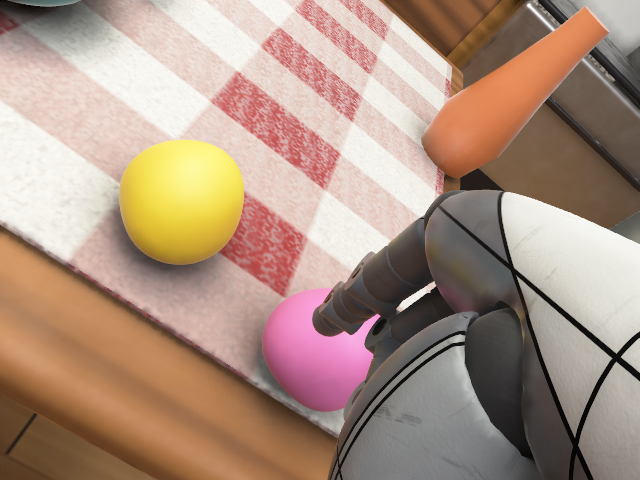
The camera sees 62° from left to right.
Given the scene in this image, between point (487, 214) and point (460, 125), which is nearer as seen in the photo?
point (487, 214)

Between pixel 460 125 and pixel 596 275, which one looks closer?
pixel 596 275

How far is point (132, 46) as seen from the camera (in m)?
0.400

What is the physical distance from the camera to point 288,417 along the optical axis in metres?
0.310

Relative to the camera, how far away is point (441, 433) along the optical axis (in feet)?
0.267

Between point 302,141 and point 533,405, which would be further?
point 302,141

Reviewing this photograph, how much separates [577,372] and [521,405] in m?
0.012

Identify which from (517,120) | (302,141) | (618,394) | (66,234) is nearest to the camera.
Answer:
(618,394)

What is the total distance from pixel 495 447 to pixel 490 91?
1.782ft

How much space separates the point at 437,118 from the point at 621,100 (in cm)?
91.0

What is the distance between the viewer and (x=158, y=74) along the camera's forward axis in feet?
1.314

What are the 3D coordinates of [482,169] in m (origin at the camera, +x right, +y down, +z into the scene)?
(0.449, -0.195, 1.464)

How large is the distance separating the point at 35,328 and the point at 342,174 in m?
0.295

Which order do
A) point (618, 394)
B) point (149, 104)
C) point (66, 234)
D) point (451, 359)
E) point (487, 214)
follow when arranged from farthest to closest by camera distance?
point (149, 104), point (66, 234), point (487, 214), point (451, 359), point (618, 394)

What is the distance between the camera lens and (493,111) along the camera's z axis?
0.563 meters

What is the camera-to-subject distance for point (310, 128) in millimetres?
492

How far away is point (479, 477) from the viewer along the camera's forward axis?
0.080m

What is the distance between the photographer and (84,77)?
351 mm

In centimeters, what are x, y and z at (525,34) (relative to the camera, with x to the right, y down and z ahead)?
(47.8, -47.8, 123.0)

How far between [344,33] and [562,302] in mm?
659

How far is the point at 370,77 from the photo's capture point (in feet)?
2.121

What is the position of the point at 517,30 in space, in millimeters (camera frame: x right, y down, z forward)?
(458, -486, 1228)

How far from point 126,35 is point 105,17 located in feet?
0.064
